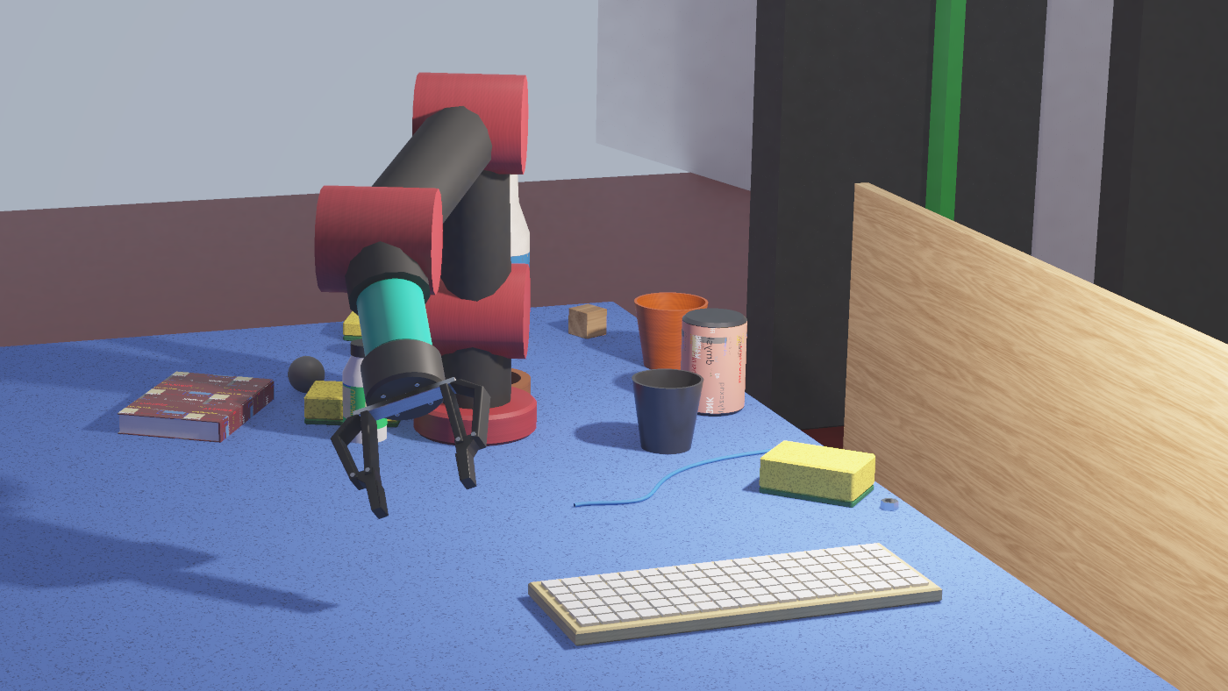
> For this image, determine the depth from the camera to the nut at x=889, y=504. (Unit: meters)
Looks like 2.60 meters.
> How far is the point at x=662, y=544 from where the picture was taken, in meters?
2.49 meters, roughly.
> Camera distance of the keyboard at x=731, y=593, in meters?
That's 2.32 meters.
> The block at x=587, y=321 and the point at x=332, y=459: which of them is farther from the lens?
It would be the block at x=587, y=321.
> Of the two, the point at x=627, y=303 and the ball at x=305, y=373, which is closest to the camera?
The ball at x=305, y=373 is closer to the camera.
